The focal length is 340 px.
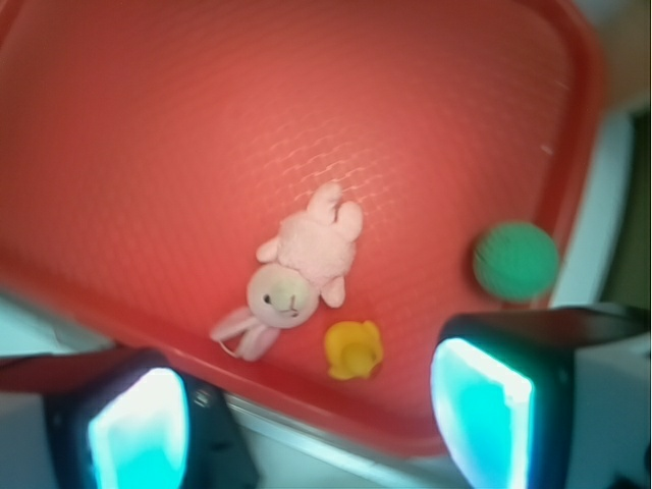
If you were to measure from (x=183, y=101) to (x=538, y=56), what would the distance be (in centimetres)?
23.5

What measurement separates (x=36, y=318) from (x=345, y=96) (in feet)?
0.816

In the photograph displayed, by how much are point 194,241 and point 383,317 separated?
4.94 inches

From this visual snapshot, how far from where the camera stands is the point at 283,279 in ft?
0.568

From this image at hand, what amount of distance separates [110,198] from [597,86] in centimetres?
31.8

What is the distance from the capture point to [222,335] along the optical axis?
0.195m

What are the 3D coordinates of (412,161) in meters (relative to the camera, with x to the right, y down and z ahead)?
(0.064, -0.055, 0.207)

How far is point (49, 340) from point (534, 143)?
0.343 m

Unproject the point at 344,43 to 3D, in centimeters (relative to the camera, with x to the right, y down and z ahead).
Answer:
(2.2, -13.1, 20.8)

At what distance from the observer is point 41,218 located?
0.679 ft

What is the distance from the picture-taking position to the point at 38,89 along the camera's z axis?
0.679 feet

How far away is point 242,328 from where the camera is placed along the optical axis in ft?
0.625

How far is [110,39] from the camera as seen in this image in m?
0.207

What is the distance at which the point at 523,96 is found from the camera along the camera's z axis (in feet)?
0.682

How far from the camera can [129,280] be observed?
0.206 meters

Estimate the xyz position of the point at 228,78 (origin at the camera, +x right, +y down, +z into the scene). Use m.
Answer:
(-0.051, -0.107, 0.208)

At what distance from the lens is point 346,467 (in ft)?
0.660

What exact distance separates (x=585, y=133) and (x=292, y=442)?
0.262m
